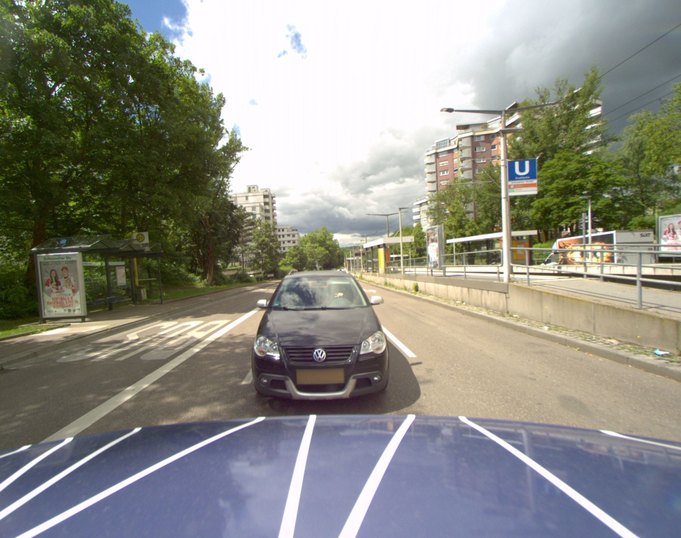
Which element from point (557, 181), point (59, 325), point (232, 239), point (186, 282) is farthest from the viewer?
point (557, 181)

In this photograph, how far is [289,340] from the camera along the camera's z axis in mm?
3266

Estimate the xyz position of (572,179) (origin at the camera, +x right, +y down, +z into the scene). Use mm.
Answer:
(30426, -11874, 42059)

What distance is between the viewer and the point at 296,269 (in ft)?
227

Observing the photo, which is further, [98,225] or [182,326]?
[98,225]

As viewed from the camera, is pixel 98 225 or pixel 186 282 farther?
pixel 186 282

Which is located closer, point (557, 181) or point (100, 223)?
point (100, 223)

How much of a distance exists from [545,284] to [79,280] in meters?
13.8

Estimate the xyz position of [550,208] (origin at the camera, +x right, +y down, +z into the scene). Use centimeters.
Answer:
(2747, -801, 4163)

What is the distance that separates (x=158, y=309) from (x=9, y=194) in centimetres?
688

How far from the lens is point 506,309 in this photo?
8.01 m

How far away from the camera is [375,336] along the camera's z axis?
11.2ft

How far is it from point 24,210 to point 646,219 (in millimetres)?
52767

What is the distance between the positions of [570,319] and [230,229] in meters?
27.8

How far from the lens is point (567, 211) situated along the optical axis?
3884 centimetres

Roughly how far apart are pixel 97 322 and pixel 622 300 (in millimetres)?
13986

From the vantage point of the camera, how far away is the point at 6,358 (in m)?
5.11

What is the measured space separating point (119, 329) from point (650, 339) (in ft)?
37.1

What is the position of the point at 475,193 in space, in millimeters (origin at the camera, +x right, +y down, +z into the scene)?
(21932, -12574, 50946)

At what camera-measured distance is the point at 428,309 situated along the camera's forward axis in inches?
429

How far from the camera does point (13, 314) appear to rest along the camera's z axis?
9.64m

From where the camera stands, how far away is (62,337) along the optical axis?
22.5 feet

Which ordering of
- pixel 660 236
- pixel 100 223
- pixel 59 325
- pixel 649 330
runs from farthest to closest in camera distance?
pixel 100 223, pixel 660 236, pixel 59 325, pixel 649 330
